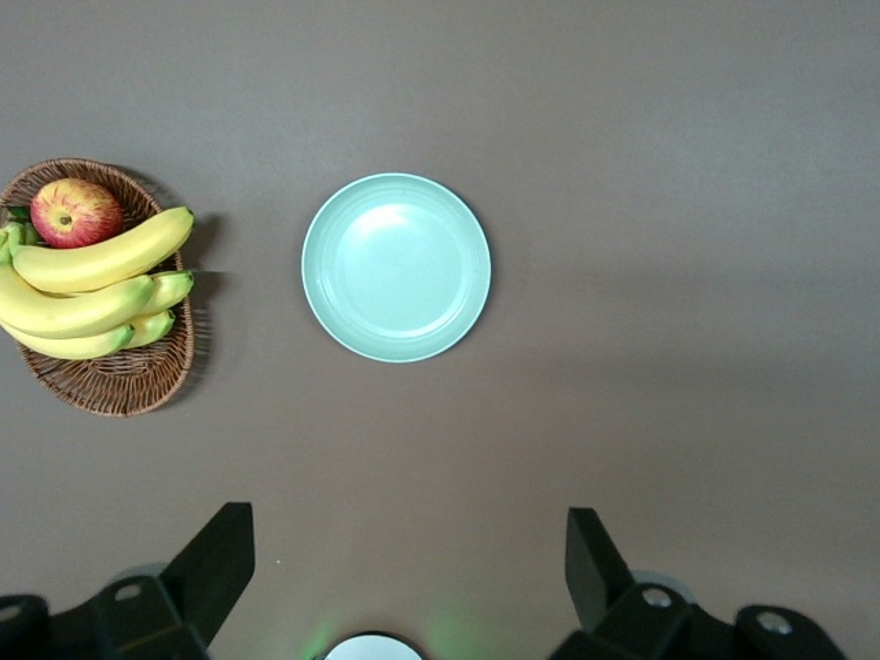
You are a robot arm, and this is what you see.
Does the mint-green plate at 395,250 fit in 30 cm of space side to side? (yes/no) Yes.
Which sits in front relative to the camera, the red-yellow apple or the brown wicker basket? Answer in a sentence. Comparing the red-yellow apple with the brown wicker basket, the nearer to the camera is the red-yellow apple.
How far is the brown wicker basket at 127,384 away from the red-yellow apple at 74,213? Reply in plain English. Straight-line distance, the brown wicker basket at 127,384 to the red-yellow apple at 74,213: 20.3 cm.
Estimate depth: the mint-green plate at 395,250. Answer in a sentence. The z-distance from the camera to the mint-green plate at 395,250 is 57.1 cm.
